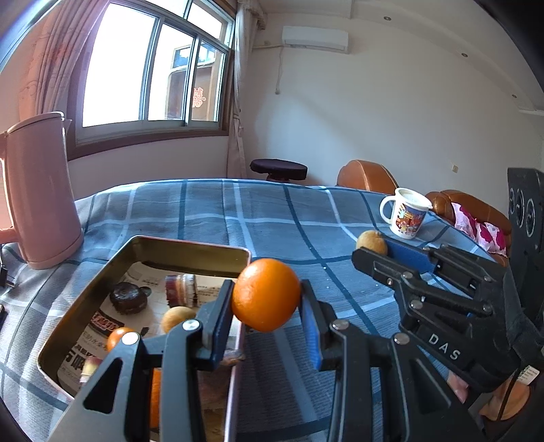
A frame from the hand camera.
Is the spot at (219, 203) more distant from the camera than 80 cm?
no
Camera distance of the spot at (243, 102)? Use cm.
Close to 213.9 cm.
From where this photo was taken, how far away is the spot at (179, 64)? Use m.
About 1.172 m.
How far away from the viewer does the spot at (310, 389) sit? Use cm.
The spot at (310, 389) sits about 12.8 cm away.
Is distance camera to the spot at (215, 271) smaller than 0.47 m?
yes
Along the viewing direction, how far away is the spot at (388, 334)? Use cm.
Close to 17.9 cm.
